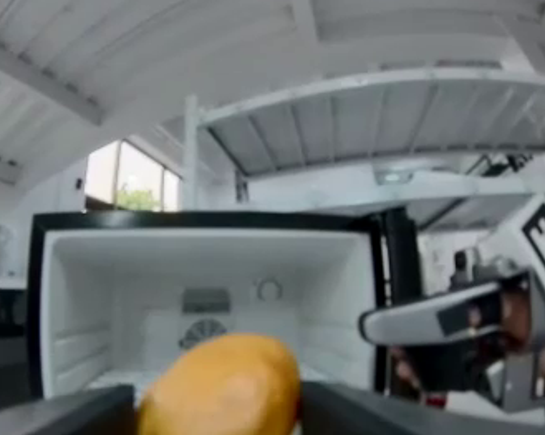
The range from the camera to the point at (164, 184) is 6.07 m.
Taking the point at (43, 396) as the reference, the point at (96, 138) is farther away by 2.02 m.
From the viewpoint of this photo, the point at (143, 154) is 5.45 m away.
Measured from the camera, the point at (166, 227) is 0.24 m away.
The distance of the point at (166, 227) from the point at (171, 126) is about 5.48 m.
